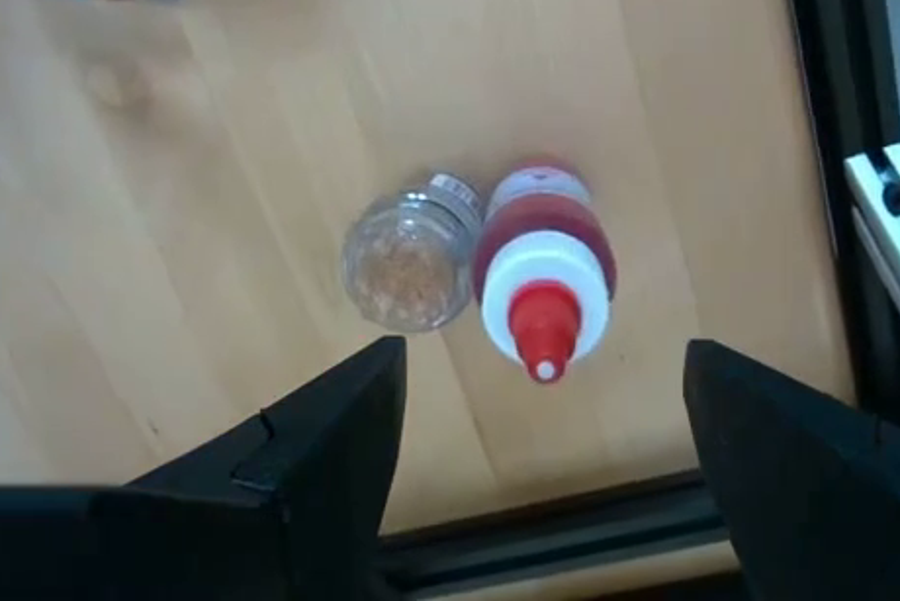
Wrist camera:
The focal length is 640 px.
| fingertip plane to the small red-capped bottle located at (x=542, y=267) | 1 inch |
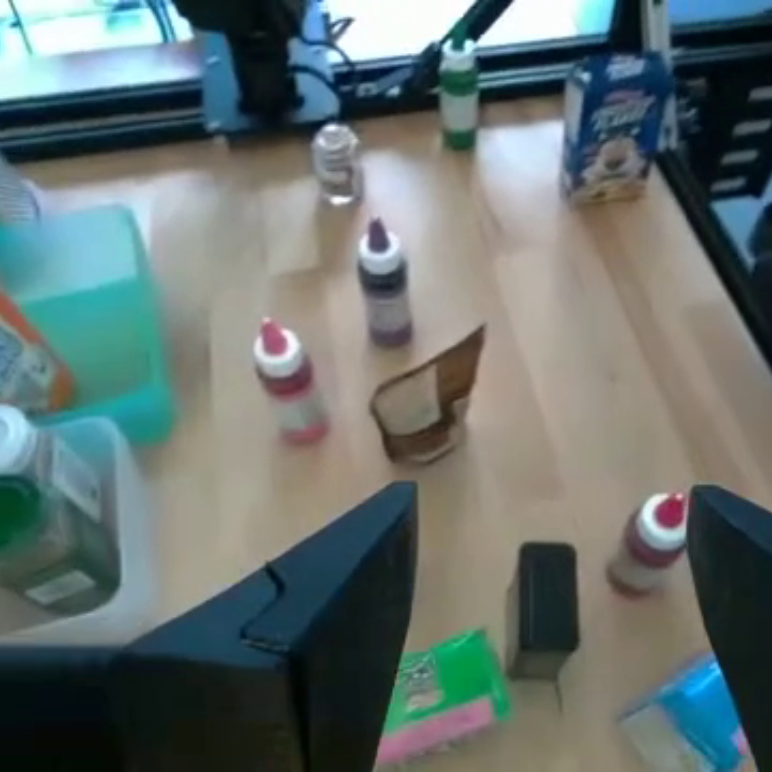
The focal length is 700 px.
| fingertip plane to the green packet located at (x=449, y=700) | 5 inches |
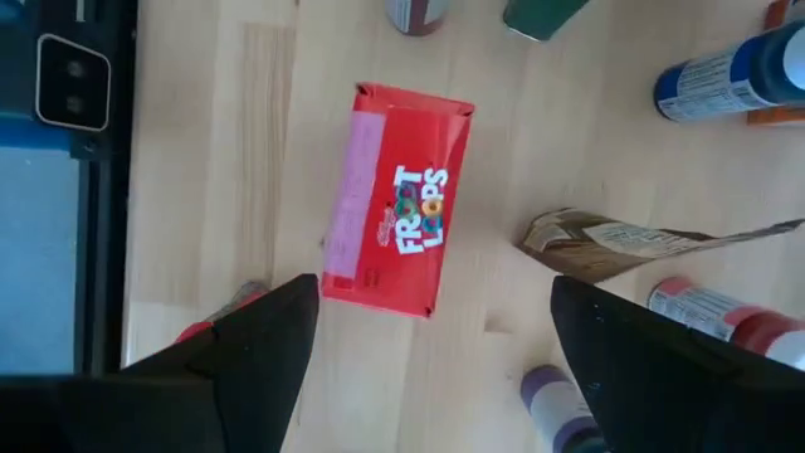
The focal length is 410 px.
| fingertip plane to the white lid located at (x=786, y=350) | 2 inches |
